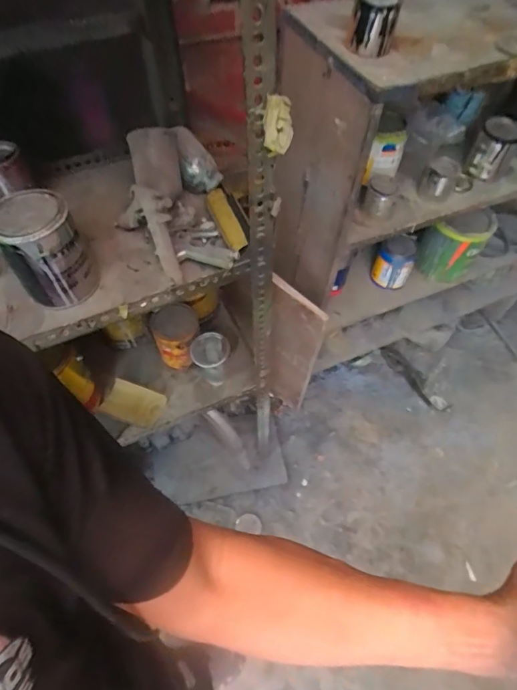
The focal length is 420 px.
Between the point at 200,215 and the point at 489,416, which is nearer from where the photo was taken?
the point at 200,215

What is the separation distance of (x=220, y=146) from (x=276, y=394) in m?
0.797

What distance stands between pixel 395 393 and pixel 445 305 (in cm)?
35.1

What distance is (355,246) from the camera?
0.892 m

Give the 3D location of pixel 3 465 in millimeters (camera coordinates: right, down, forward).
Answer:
(-121, 57, 200)

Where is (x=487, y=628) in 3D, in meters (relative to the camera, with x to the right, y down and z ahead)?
(0.178, 0.220, 0.327)

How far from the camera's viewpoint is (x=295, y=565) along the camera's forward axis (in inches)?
13.82

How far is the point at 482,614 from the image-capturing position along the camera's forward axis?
0.331 m

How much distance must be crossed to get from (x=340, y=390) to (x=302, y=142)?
0.900 meters

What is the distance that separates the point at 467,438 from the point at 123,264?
4.167 feet

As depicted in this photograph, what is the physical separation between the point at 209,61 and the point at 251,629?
0.942 meters

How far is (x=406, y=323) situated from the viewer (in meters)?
1.397

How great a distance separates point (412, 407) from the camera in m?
1.486

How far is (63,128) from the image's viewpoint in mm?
823

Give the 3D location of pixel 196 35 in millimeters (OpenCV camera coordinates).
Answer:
(-123, -617, 840)

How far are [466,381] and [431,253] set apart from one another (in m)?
0.571

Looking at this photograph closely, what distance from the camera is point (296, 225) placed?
0.992 m

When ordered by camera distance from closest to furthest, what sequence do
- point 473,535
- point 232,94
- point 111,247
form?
point 111,247, point 232,94, point 473,535

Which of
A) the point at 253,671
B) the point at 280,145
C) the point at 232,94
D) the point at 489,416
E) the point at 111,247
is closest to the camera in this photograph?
the point at 280,145

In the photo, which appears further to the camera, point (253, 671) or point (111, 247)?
point (253, 671)

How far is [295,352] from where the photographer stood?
1.147 metres

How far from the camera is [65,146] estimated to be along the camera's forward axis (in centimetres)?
85.9

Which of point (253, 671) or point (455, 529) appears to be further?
point (455, 529)
